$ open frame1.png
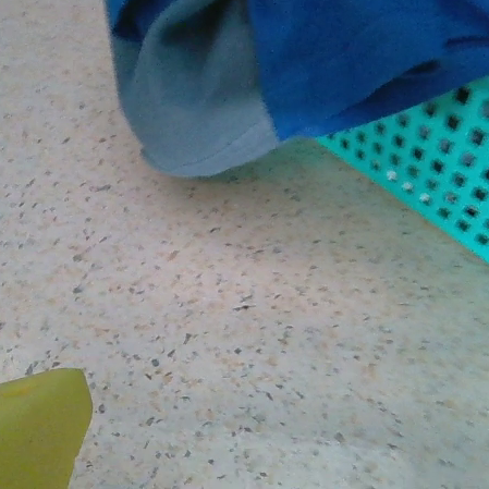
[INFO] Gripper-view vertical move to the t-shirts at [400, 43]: up
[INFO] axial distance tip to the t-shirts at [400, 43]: 5.9 centimetres
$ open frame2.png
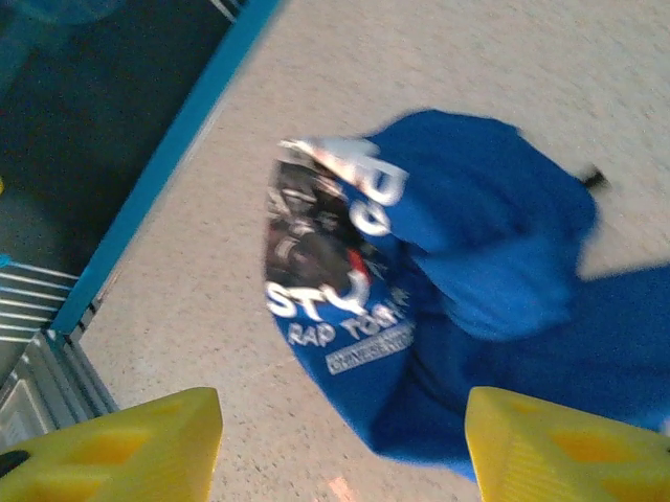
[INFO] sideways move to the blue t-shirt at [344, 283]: right: 0.3 centimetres
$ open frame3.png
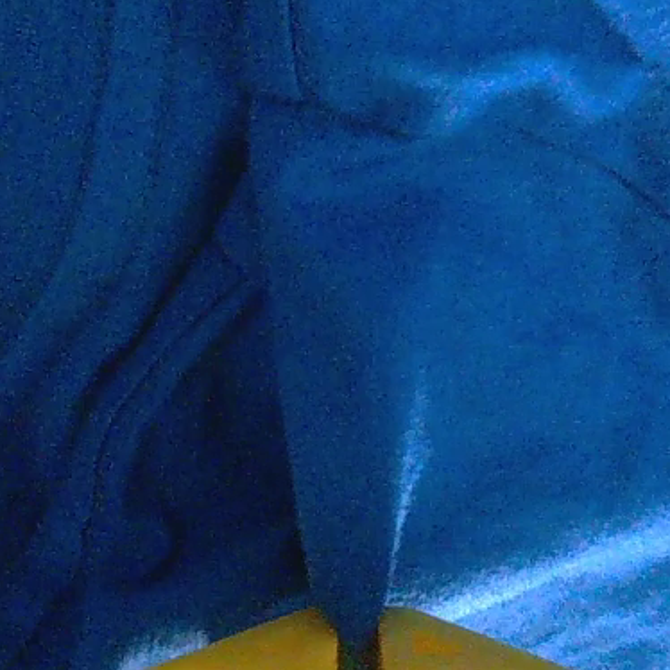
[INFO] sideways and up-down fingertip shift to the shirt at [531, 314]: right: 2.5 centimetres; up: 3.5 centimetres
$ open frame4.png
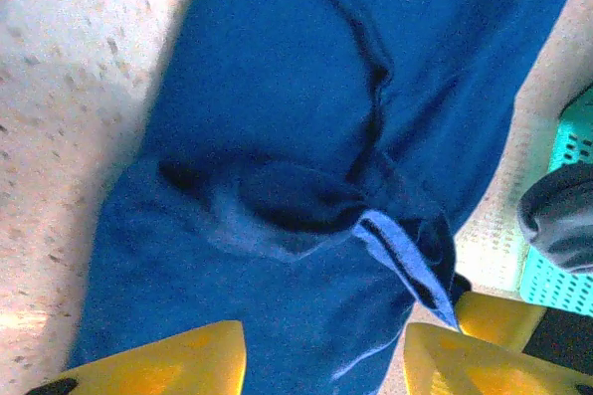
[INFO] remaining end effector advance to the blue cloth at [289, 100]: 8.5 centimetres
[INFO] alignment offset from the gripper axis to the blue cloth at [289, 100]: left: 1.4 centimetres; up: 3.8 centimetres
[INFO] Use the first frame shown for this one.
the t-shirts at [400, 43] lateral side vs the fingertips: right
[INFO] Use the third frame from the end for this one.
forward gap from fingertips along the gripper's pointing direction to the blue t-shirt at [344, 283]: 17.3 centimetres
